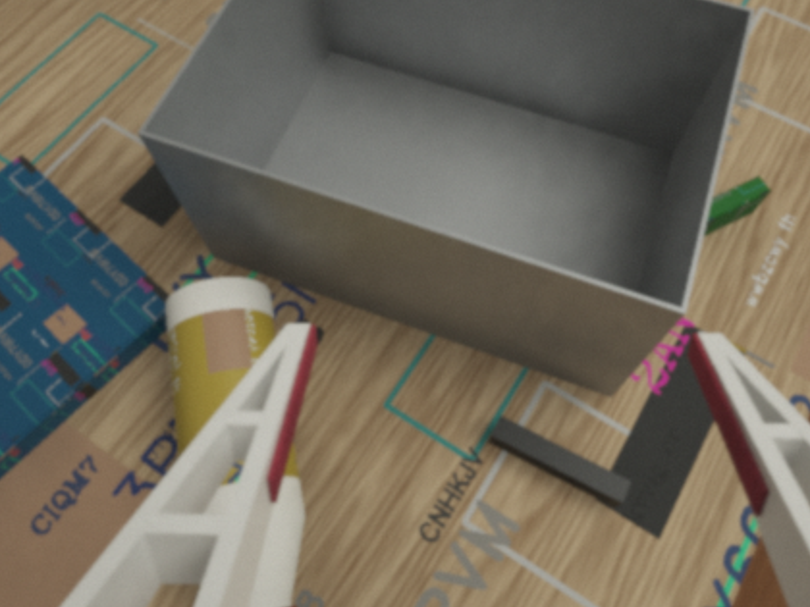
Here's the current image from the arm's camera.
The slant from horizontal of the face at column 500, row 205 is 0°.
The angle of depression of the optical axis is 68°.
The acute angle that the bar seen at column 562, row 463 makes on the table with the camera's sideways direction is 28°.
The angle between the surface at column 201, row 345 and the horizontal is 12°.
